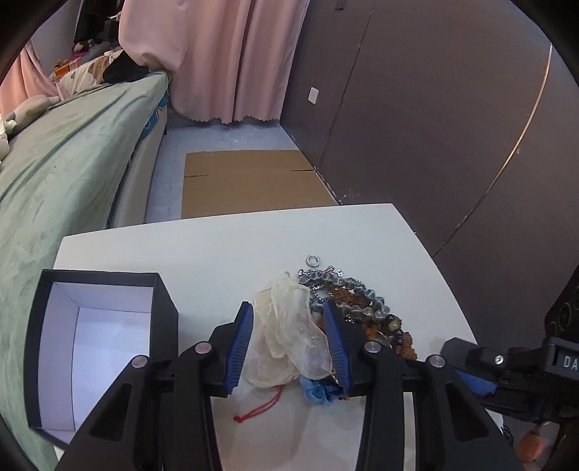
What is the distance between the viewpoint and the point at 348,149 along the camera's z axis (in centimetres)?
87.3

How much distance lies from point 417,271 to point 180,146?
1337mm

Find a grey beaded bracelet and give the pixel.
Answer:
[347,286]

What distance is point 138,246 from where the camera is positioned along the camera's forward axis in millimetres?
176

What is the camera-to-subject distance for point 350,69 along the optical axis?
71.7cm

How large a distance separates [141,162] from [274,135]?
1017mm

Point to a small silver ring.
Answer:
(312, 260)

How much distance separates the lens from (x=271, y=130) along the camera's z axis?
1415mm

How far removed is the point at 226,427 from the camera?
10.8 centimetres

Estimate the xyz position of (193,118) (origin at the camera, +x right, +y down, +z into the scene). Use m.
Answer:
(-0.652, -0.874, 1.220)

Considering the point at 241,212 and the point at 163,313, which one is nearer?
the point at 163,313

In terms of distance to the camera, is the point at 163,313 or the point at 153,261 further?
the point at 153,261

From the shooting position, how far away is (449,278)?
0.520 meters

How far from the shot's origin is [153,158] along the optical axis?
0.759 m

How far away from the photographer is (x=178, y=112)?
3.731 feet

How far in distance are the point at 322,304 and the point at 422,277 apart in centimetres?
14.8

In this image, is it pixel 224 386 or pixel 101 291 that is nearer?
pixel 224 386

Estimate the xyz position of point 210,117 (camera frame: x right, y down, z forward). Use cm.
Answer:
(-54.2, -88.8, 126.5)

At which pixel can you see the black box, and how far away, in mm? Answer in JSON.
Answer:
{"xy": [167, 301], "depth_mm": 121}

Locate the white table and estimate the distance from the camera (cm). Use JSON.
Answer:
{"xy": [217, 246], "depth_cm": 19.7}

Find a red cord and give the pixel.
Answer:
[259, 408]

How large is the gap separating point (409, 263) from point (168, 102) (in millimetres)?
1556
